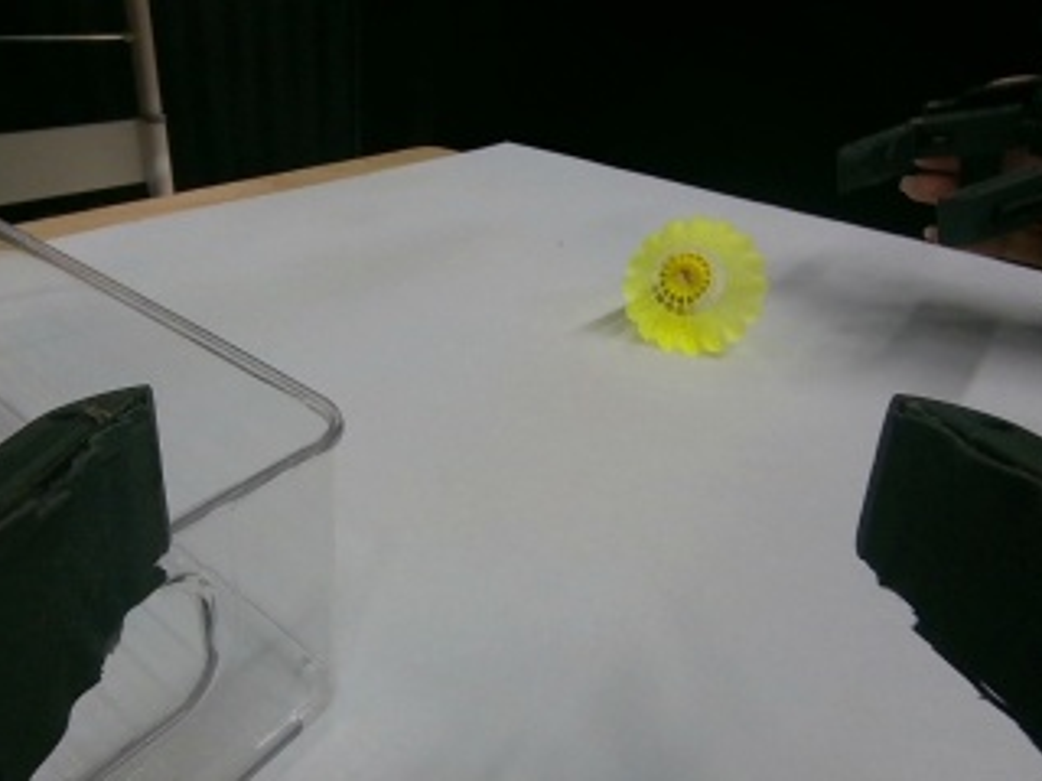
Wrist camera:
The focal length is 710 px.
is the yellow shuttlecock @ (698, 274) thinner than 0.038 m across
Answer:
no
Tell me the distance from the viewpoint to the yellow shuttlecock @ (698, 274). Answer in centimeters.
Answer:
33.8 cm
